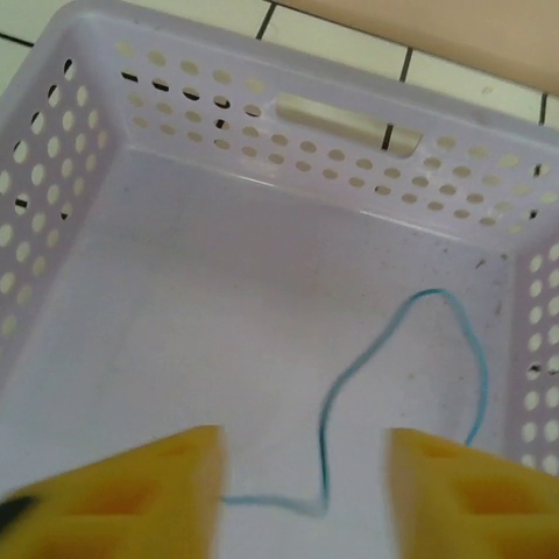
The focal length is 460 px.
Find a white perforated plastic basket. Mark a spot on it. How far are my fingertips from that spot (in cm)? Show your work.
Where the fingertips would meet: at (303, 449), depth: about 9.4 cm
White perforated plastic basket: at (161, 256), depth: about 23.7 cm
Ahead = object depth - fingertip depth = 23.7 - 9.4 = 14.3 cm
Right of the fingertips: about -7.1 cm
Down from the fingertips: about -4.7 cm
Total distance = sqrt(ahead^2 + right^2 + down^2) = sqrt(14.3^2 + (-7.1)^2 + (-4.7)^2) = 16.6 cm
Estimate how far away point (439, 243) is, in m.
0.260
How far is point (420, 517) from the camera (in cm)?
6.9
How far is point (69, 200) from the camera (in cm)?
22.1
